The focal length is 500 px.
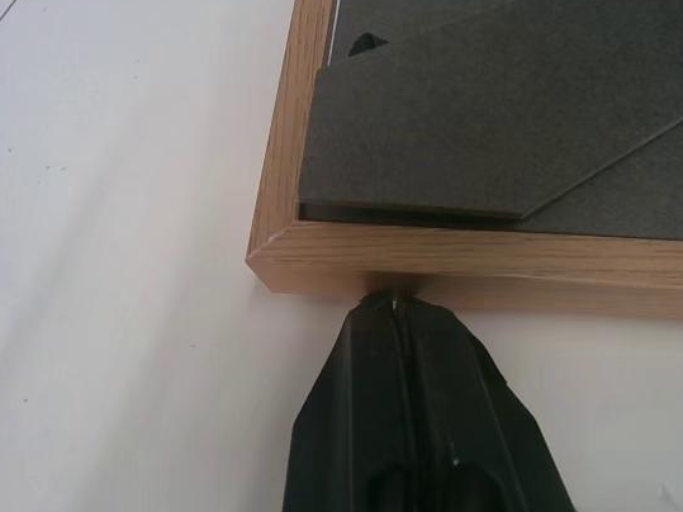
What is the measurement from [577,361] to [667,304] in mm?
18

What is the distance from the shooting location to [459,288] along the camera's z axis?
0.279 ft

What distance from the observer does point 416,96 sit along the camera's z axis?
0.303 ft

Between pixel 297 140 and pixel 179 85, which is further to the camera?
pixel 179 85

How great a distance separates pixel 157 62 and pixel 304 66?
69 mm

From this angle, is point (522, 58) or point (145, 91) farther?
point (145, 91)

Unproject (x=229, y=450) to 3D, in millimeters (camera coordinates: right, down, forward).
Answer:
(-22, 38, 97)

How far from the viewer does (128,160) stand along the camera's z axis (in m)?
0.136

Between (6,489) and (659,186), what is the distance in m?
0.136

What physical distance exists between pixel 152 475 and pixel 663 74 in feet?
0.401

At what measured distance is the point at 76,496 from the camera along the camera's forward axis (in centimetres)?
9.8

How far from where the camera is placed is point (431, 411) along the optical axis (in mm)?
60

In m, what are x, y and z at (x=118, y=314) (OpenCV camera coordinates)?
(-0.051, 0.014, 0.115)

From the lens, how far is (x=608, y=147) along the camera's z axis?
0.274ft

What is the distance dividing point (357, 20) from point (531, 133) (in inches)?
2.07

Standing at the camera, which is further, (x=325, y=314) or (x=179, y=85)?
(x=179, y=85)

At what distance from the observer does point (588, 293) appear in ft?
0.269

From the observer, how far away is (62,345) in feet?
0.373

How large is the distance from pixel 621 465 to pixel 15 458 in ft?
0.391

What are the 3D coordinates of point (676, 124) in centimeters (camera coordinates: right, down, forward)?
(5.8, -2.3, 8.5)

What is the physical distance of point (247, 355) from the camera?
0.344ft
